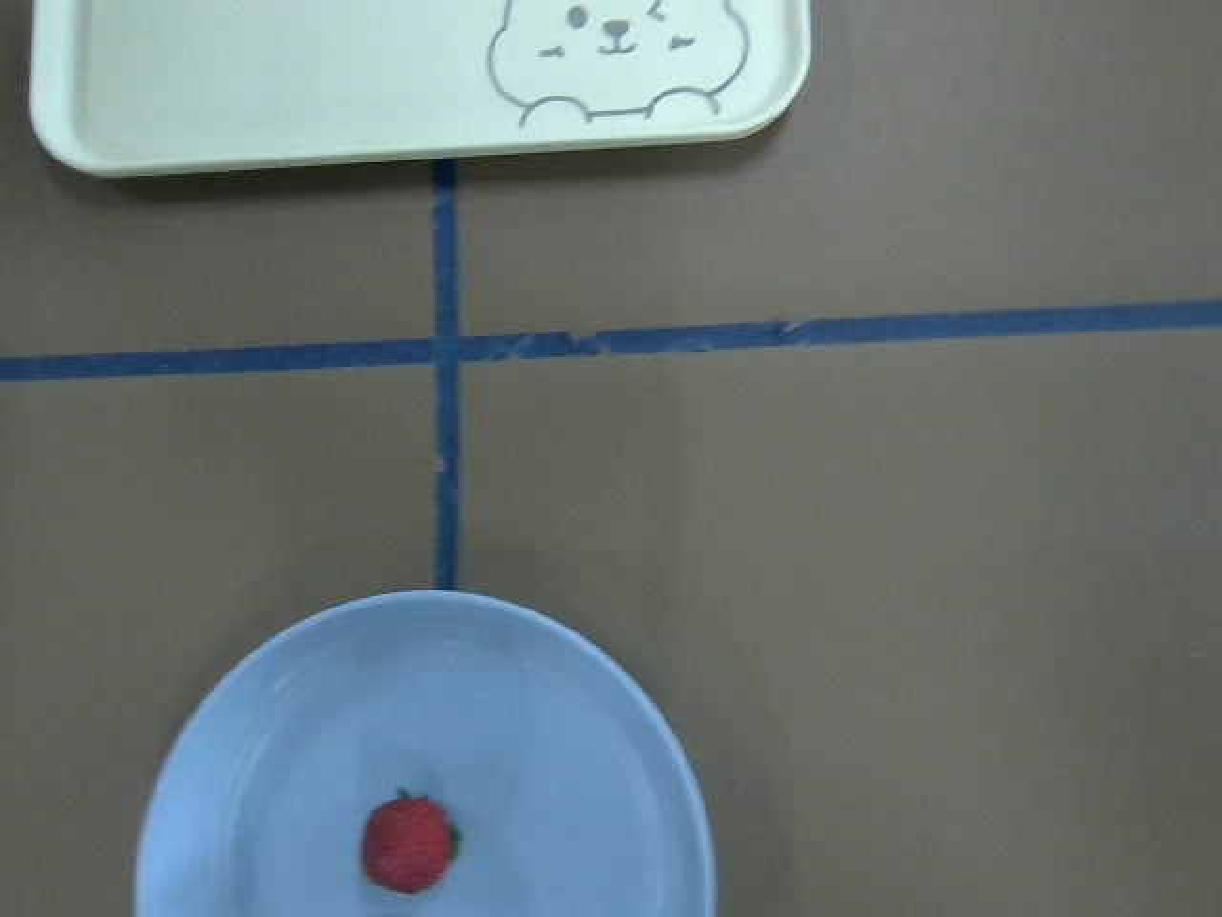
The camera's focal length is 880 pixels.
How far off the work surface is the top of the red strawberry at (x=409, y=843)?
2.0 cm
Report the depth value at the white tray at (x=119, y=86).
35.8 cm
